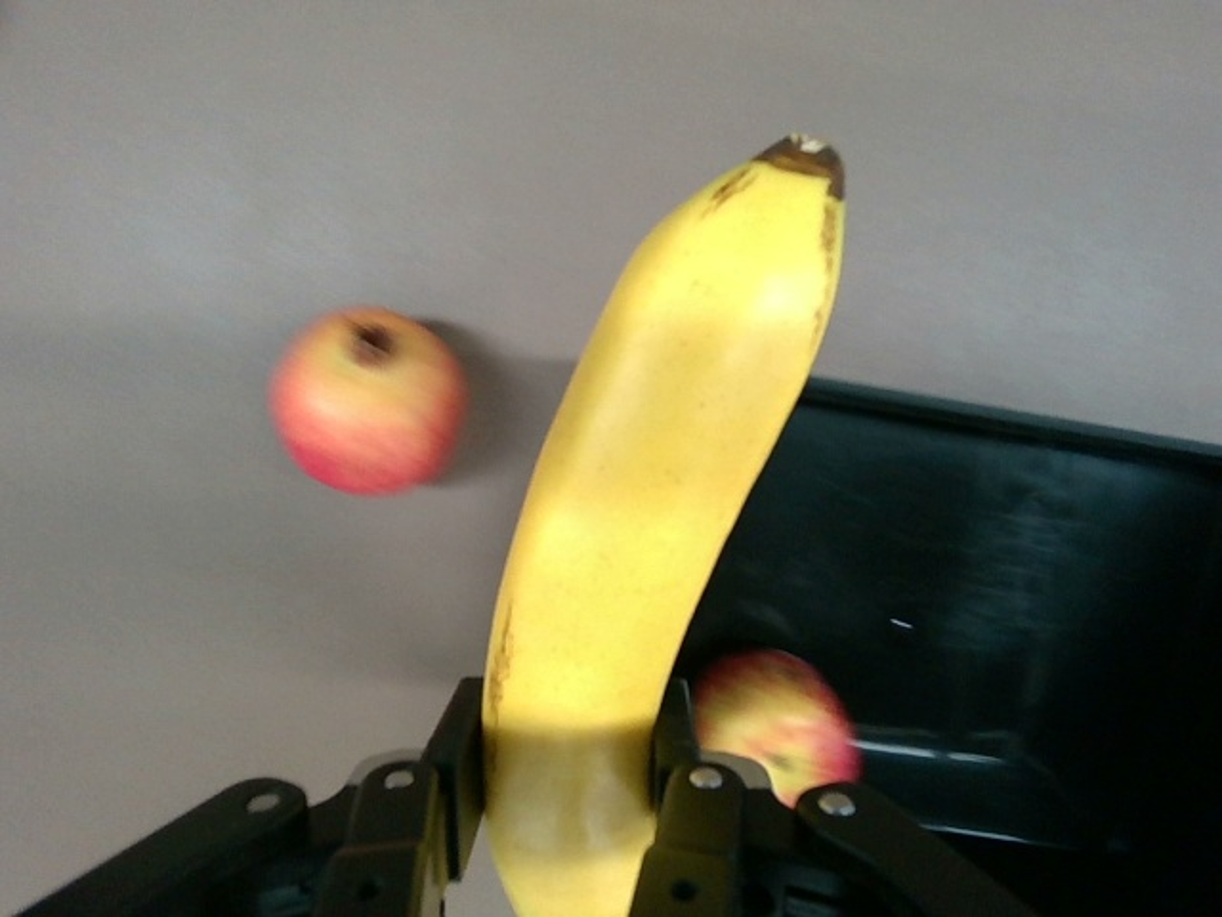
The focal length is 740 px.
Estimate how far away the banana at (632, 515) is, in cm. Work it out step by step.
Actual size ≈ 3.4 cm
Endpoints: (532, 481), (723, 547)
Apparent size = √((723 − 532)² + (547 − 481)²) = 202 px
Distance = focal length × actual size / apparent size = 740 × 3.4 / 202 = 12.5 cm
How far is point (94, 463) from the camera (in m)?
0.361
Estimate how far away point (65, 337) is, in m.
0.349
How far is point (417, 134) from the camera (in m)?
0.334
